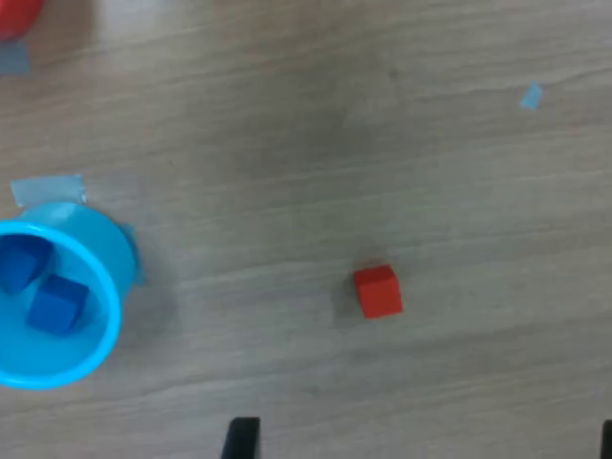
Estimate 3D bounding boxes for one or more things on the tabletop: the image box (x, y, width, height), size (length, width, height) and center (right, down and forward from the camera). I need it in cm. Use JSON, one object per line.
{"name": "red cube", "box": [354, 265, 49, 53], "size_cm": [2.8, 2.7, 2.6], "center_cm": [4.7, 3.9, 39.0]}

